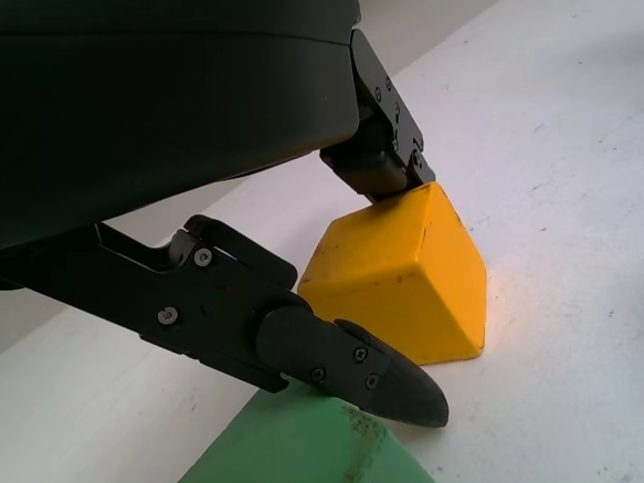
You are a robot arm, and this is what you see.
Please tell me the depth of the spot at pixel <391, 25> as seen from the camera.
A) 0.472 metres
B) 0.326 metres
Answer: A
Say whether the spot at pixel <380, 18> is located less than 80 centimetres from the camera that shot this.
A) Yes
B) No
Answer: A
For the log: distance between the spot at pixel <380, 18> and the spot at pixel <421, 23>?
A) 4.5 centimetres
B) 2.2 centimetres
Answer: A
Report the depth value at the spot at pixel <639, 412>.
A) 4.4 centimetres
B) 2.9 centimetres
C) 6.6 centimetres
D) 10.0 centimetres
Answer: D
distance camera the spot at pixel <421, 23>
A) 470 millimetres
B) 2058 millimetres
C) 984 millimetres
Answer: A
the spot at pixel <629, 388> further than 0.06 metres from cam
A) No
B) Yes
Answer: B
